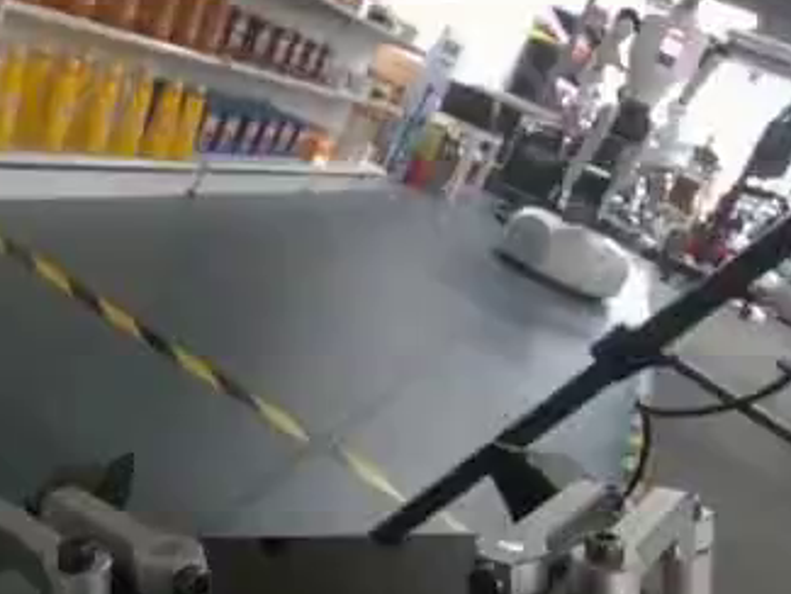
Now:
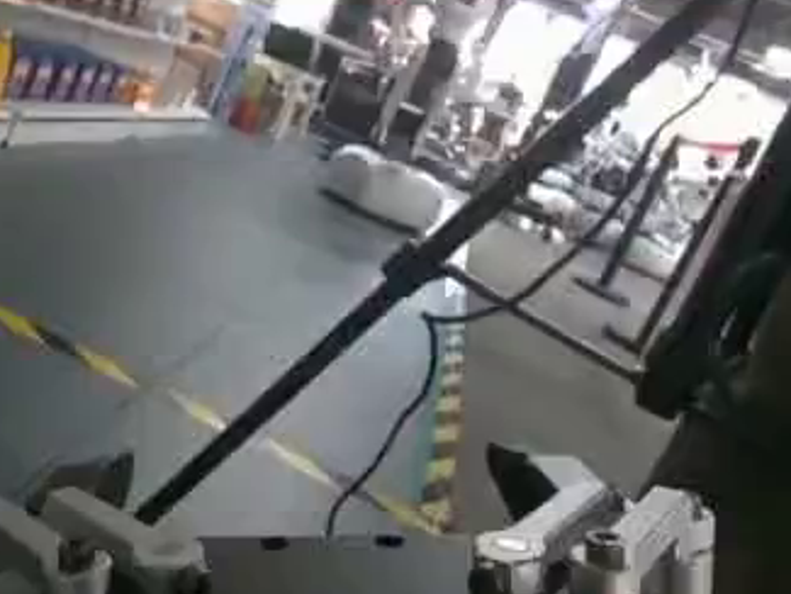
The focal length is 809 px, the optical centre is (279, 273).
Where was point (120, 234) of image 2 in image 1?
[296, 286]
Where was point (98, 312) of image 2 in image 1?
[273, 363]
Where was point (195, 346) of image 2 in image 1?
[366, 404]
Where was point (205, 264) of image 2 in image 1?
[377, 320]
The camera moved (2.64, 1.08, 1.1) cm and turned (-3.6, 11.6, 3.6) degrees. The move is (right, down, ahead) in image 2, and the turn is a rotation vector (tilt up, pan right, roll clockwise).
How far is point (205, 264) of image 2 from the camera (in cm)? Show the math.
In image 1: (377, 320)
Lens distortion: small
With the camera's turn undone = (377, 320) rotated by (3.6, -11.6, -3.6) degrees = (214, 268)
Disparity in x = 214 - 205 = 9 px, too small to triangulate
Depth ~ 223.8 cm
